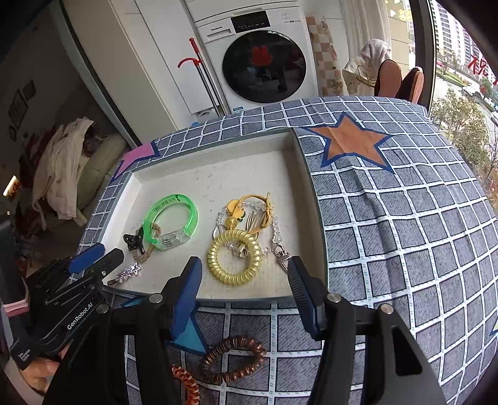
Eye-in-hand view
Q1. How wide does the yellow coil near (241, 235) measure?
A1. 5.3 cm

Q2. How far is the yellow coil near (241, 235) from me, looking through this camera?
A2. 18.0 cm

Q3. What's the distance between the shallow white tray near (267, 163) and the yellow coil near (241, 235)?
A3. 12.2 cm

